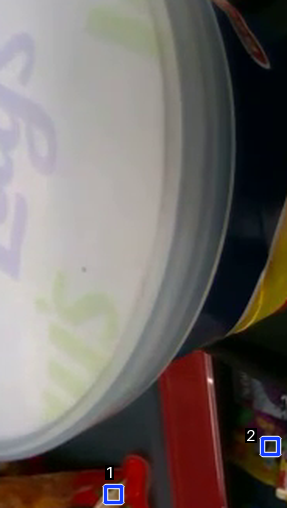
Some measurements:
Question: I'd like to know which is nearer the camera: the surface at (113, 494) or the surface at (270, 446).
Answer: The surface at (113, 494).

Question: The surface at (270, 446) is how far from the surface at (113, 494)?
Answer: Approximately 18.6 inches.

